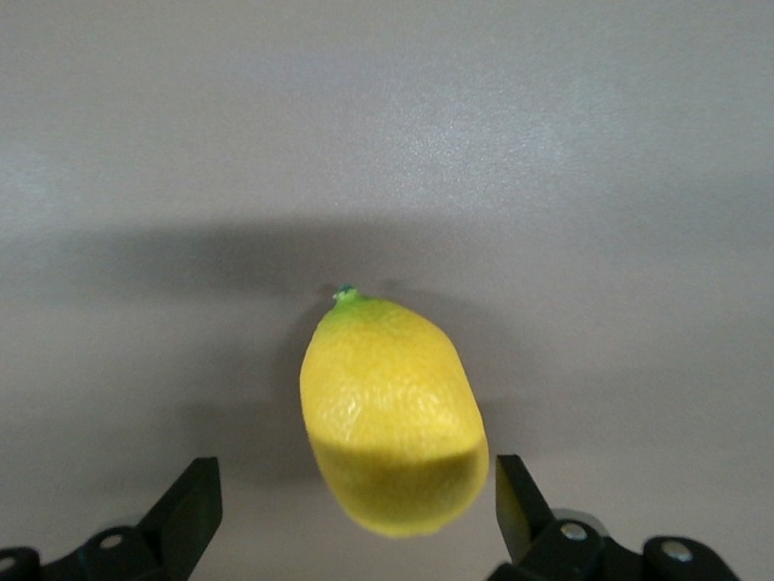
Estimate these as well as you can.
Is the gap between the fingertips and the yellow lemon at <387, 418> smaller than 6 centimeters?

yes

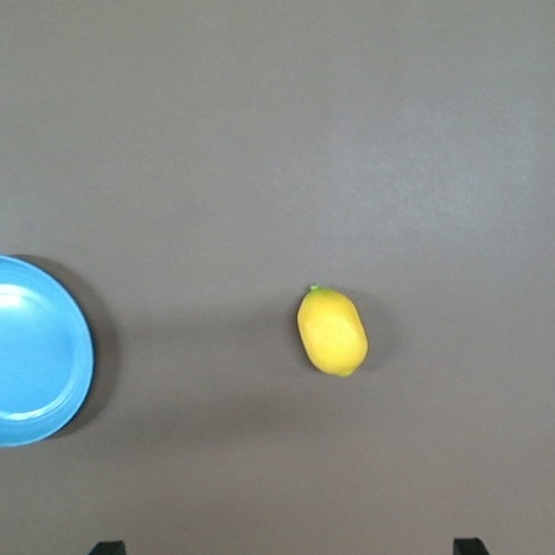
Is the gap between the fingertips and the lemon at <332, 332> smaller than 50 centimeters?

yes

